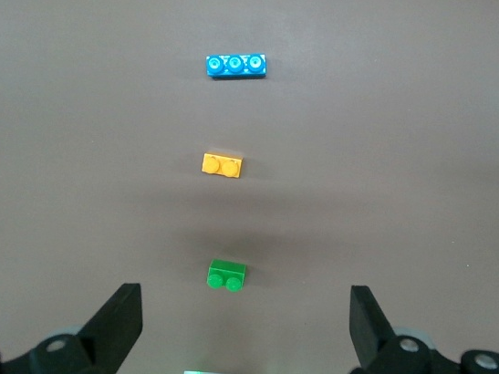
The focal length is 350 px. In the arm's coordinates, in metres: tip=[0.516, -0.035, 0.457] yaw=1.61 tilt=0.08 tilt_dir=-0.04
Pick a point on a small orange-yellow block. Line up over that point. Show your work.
Small orange-yellow block: at (215, 164)
Where the gripper would land: (265, 150)
Error right in the image ≈ -0.081 m
Error up in the image ≈ -0.016 m
Image right, in the arm's axes = (cos(yaw), sin(yaw)) = (cos(1.61), sin(1.61)) = (-0.039, 0.999)
Image up, in the arm's axes = (-sin(yaw), cos(yaw)) = (-0.999, -0.039)
Move = error right × image right + error up × image up = -0.081 × (-0.039, 0.999) + (-0.016) × (-0.999, -0.039) = (0.019, -0.080) m
Target = tip + move = (0.516, -0.035) + (0.019, -0.080) = (0.535, -0.115) m
Distance to move = √(0.019² + (-0.080)²) = 0.082 m
Already lined up (within 0.02 m)? 0.082 ≥ 0.02, so no
